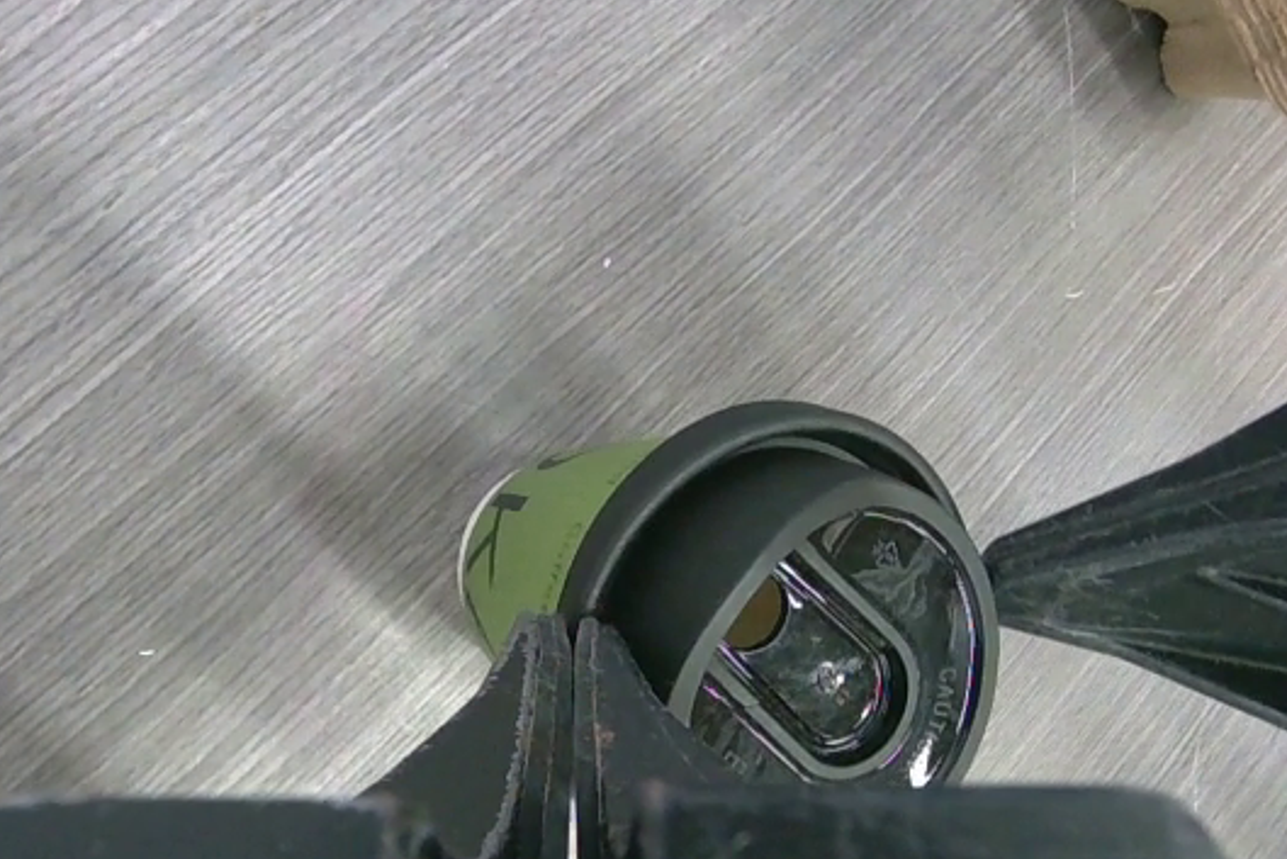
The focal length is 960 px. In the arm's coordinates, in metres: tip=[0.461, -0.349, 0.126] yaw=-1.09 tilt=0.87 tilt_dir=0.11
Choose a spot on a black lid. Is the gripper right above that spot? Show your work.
Black lid: at (808, 599)
Where the gripper would land: (408, 553)
Error right in the picture: about 0.034 m
Error up in the picture: about 0.005 m (measured parallel to the ground, though from here the point appears below the landing spot)
Picture right, in the arm's axes = (cos(yaw), sin(yaw)) = (cos(-1.09), sin(-1.09)) = (0.462, -0.887)
Picture up, in the arm's axes = (-sin(yaw), cos(yaw)) = (0.887, 0.462)
Move = error right * picture right + error up * picture up = 0.034 * (0.462, -0.887) + 0.005 * (0.887, 0.462) = (0.020, -0.028) m
Target = tip + move = (0.461, -0.349) + (0.020, -0.028) = (0.481, -0.377) m
Length of the move = sqrt(0.020^2 + (-0.028)^2) = 0.034 m
Lined up (within 0.02 m)? 0.034 >= 0.02, so no
